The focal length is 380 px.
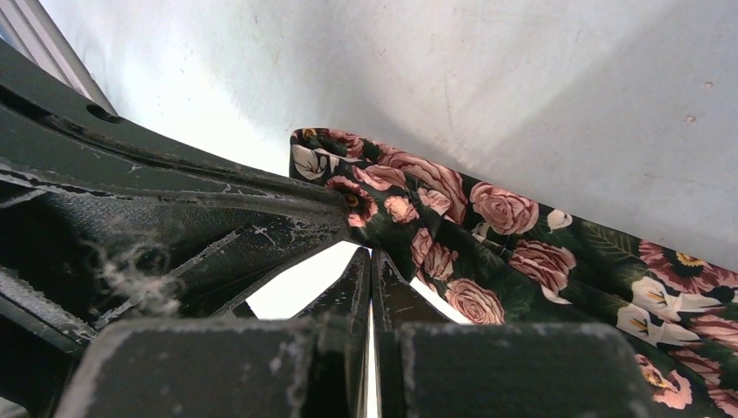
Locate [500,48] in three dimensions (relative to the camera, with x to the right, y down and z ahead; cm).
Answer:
(3.9, -4.9, 11.3)

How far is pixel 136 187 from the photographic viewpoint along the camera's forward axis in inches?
3.60

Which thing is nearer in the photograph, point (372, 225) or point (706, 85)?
point (706, 85)

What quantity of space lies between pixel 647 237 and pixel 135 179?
139 millimetres

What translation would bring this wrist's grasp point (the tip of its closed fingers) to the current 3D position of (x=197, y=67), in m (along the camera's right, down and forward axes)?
(-0.093, -0.094, 0.050)

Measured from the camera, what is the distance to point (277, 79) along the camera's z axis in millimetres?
170

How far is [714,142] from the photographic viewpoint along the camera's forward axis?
92 millimetres

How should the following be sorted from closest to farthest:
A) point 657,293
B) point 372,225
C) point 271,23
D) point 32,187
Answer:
point 32,187, point 657,293, point 372,225, point 271,23

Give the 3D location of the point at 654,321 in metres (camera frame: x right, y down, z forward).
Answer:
(0.081, 0.032, 0.106)

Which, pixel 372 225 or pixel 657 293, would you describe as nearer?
pixel 657 293

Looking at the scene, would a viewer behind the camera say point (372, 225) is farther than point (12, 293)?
Yes

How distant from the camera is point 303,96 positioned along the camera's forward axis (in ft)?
0.536

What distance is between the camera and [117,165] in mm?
93

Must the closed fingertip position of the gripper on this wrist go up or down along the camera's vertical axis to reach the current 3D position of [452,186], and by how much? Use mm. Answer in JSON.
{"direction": "up", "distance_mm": 26}

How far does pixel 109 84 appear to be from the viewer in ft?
0.863

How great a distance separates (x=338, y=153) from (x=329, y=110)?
2.2 cm

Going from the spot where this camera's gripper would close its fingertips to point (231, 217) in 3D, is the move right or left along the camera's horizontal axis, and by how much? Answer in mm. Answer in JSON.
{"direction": "left", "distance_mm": 41}

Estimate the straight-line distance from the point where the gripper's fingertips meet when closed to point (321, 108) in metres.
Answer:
0.065

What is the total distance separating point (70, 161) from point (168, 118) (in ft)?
0.537

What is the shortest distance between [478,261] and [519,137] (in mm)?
42

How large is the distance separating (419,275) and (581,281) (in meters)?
0.057

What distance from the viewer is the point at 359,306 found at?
87mm

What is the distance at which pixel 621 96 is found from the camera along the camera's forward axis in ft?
0.328

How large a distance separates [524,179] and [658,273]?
1.75 inches

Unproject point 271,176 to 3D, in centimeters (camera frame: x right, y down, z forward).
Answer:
(-3.3, -1.1, 12.3)

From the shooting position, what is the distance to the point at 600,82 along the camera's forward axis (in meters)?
0.102

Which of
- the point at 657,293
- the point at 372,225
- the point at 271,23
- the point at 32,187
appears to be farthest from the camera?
the point at 271,23
